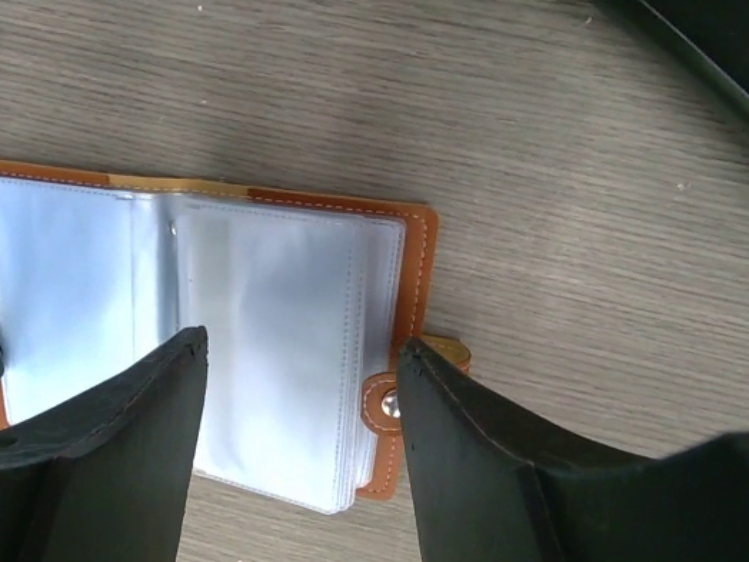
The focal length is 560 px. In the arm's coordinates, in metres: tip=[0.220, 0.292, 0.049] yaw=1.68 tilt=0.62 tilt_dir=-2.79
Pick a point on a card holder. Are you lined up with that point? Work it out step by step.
Card holder: pixel (86, 266)
Where the gripper would land if it went straight down: (306, 333)
Gap right in the image: about -0.072 m
Gap up in the image: about 0.014 m
Image right, in the arm's axes = (cos(yaw), sin(yaw)) = (cos(1.68), sin(1.68)) = (-0.109, 0.994)
Image up, in the arm's axes = (-sin(yaw), cos(yaw)) = (-0.994, -0.109)
Move = gap right * image right + gap up * image up = -0.072 * (-0.109, 0.994) + 0.014 * (-0.994, -0.109) = (-0.006, -0.073) m
Target = tip + move = (0.220, 0.292) + (-0.006, -0.073) = (0.214, 0.219) m
Distance to move = sqrt((-0.006)^2 + (-0.073)^2) = 0.073 m
Lined up (within 0.02 m)? 0.073 >= 0.02, so no
